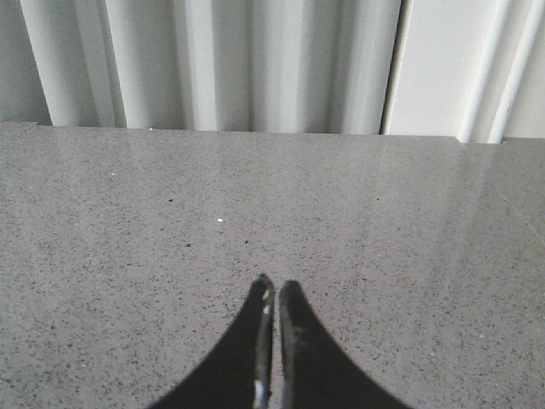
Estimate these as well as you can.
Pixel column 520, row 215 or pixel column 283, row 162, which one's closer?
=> Pixel column 520, row 215.
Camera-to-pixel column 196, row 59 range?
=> 62.9 centimeters.
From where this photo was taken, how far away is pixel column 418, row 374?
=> 31.1 centimeters.
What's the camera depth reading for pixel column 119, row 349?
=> 32.3 centimeters.
